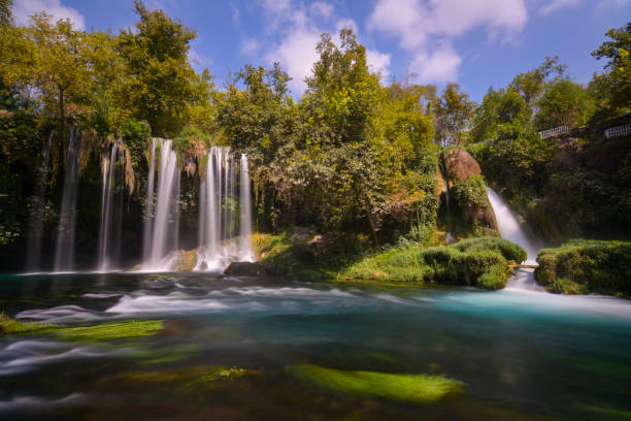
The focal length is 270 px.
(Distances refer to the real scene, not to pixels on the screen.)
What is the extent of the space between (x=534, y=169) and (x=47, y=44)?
102 feet

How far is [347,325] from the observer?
4863 mm

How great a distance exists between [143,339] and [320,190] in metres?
9.43

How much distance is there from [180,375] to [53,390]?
98cm

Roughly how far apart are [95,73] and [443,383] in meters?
25.7

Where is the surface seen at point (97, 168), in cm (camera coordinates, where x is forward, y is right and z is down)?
(1566, -1274, -244)

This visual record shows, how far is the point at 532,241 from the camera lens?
51.7 feet

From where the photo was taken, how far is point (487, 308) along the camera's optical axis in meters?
6.52

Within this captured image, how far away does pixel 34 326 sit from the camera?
3.96 metres

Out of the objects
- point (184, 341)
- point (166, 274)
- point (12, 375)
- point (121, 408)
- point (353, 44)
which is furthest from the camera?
point (353, 44)

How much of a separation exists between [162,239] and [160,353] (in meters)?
16.6

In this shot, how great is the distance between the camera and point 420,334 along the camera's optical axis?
442 centimetres

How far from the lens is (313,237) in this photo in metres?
15.8

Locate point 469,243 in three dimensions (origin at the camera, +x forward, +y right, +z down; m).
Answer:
(11.07, 6.37, 1.34)

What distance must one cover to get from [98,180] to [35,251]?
5807 millimetres

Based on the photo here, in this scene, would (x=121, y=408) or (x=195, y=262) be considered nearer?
(x=121, y=408)

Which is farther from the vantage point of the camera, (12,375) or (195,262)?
(195,262)

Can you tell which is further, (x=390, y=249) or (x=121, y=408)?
(x=390, y=249)

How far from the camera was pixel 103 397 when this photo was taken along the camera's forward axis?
2105 millimetres

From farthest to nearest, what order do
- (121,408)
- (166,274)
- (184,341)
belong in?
1. (166,274)
2. (184,341)
3. (121,408)

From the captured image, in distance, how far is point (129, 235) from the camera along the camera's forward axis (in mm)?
18281

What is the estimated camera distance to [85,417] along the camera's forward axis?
183 centimetres

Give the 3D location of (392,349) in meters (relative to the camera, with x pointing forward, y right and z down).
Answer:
(3.63, 1.04, 1.88)
